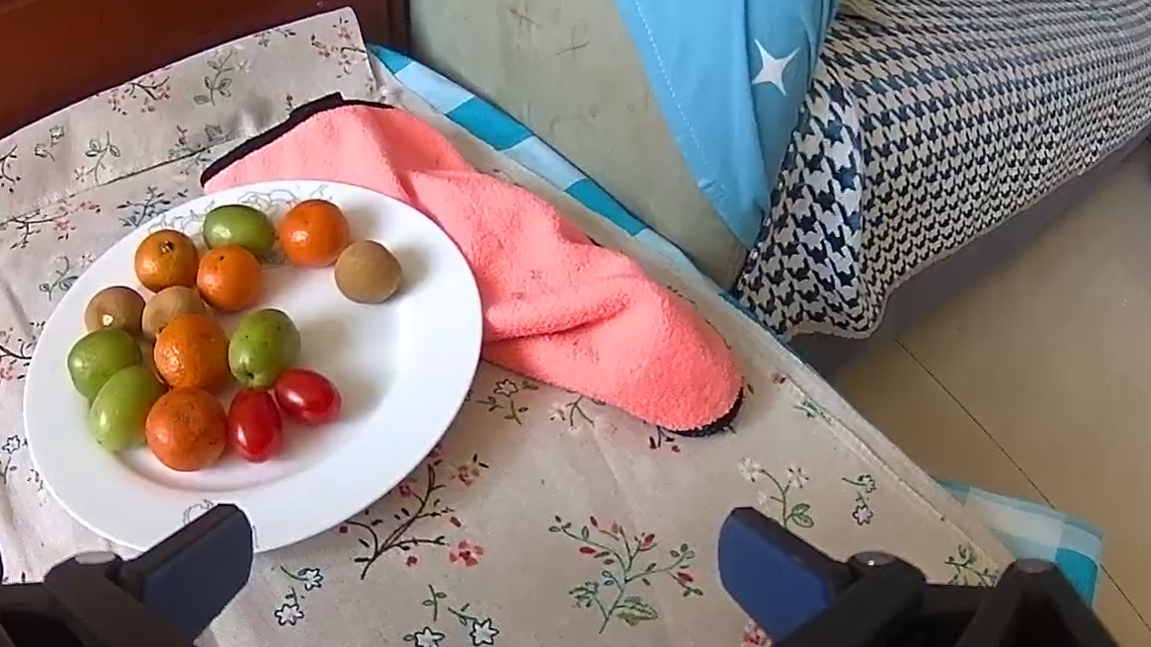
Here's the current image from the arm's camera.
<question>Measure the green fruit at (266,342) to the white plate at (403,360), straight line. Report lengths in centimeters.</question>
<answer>~5.5cm</answer>
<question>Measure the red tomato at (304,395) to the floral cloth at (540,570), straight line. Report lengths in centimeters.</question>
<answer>~10.7cm</answer>
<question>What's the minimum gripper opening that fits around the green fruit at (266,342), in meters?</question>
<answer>About 0.031m, judging by the image.</answer>
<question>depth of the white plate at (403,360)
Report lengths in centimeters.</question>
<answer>Around 29.3cm.</answer>
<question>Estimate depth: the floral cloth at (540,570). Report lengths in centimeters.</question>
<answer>Roughly 25.1cm.</answer>
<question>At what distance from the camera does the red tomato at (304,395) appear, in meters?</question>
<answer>It's 0.269m away.</answer>
